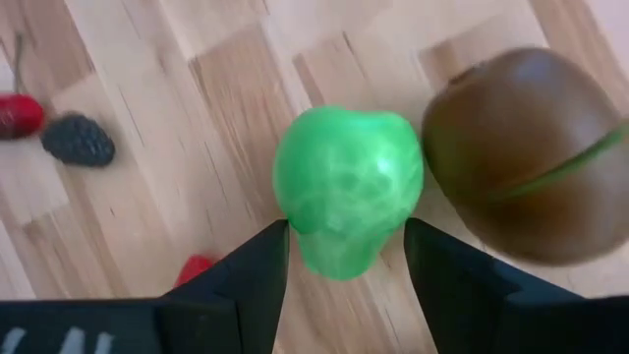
Quick check: width of the bright green toy fruit in metres? Digits only.
0.050
Let me check the distance from the bright green toy fruit at pixel column 349, row 187 to the brown kiwi at pixel column 526, row 151. Give it in metres. Digits only.
0.048
